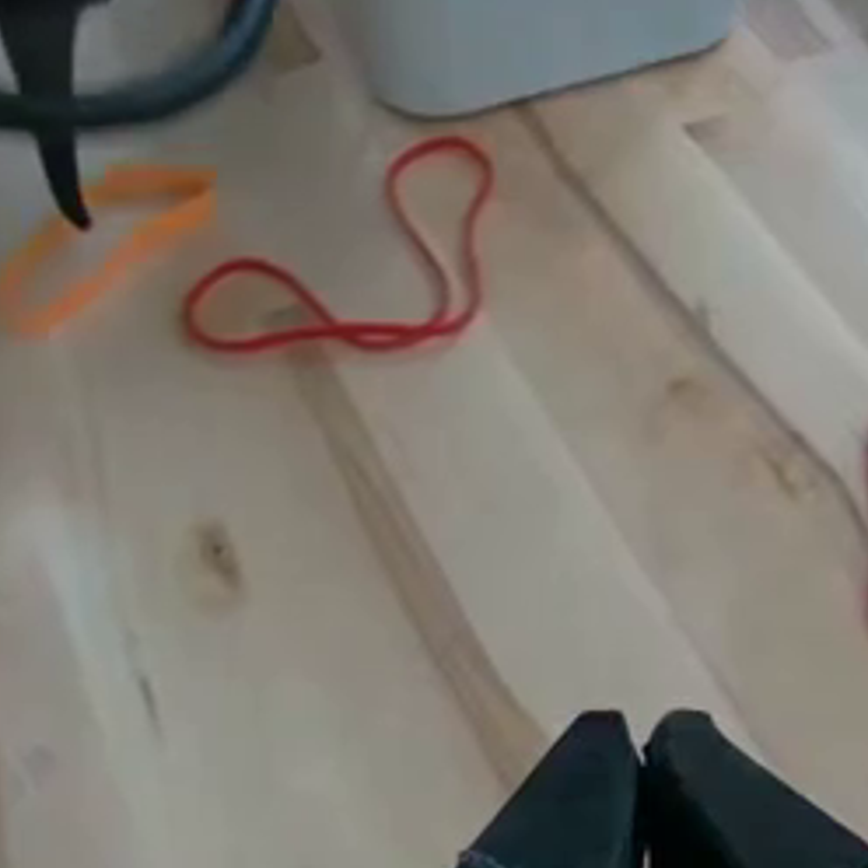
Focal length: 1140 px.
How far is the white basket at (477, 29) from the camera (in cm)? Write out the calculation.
Physical span ≈ 12.0 cm
Edge pixels: (348, 35), (726, 35)
Apparent span = 726 - 348 = 378 px
Distance from the camera = focal length × physical span / apparent span = 1140 × 12.0 / 378 = 36.2 cm
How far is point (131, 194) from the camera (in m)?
0.35
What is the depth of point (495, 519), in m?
0.29
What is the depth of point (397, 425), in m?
0.30
